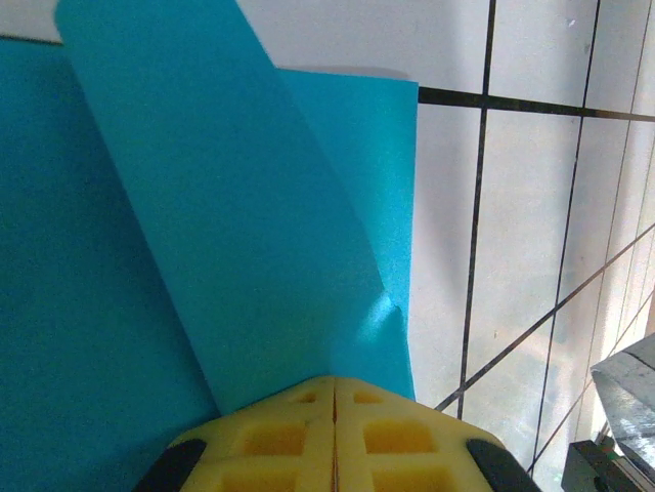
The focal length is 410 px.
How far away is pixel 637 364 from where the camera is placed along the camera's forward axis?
105 millimetres

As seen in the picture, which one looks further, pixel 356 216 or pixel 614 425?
pixel 614 425

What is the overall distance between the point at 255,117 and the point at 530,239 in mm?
145

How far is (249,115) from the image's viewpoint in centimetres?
6.4

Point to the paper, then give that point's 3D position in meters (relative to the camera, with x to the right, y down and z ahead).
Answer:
(206,205), at (-0.018, -0.007, 0.062)

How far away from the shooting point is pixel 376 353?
0.099 m

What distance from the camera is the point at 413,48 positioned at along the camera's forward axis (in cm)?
9.5

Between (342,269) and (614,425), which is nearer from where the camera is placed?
(342,269)

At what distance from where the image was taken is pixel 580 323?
26.0 cm

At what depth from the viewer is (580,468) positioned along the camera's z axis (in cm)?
15.0

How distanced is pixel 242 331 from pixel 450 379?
0.315 feet

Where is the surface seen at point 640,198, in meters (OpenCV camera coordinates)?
(0.256, -0.041, 0.326)

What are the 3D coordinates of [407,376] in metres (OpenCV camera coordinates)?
(0.023, 0.035, 0.112)

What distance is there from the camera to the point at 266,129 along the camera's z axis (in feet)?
0.220

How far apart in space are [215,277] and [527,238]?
5.66 inches

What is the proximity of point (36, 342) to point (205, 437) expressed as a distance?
0.029 m

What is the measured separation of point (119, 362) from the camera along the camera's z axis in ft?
0.198

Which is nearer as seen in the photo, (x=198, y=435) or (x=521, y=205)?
(x=198, y=435)
